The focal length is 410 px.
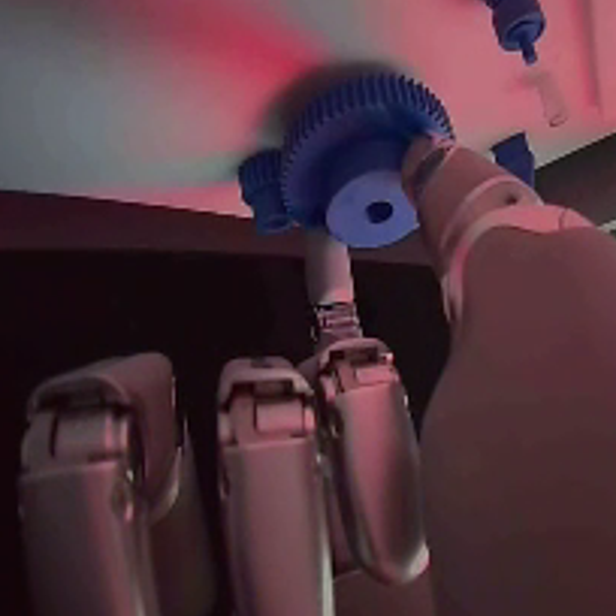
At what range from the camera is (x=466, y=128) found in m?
0.163

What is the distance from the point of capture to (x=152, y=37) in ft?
0.293

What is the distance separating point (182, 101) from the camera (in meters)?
0.114

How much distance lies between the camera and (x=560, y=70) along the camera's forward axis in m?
0.127

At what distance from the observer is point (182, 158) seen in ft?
0.462

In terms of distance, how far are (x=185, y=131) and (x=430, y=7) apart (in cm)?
7.9

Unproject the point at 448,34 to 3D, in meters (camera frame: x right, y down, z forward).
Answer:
(0.038, -0.067, 0.107)

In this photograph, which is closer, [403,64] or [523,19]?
[523,19]

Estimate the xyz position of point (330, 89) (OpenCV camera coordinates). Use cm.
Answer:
(0.5, -5.5, 12.4)

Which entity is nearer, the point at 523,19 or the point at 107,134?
the point at 523,19

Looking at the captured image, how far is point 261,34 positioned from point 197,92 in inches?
0.96

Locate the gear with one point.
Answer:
(351, 152)

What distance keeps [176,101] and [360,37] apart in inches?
2.12

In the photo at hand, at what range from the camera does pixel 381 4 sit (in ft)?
0.310

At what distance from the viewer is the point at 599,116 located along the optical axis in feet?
0.534

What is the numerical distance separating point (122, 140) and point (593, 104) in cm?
19.6

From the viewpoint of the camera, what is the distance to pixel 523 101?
0.480ft
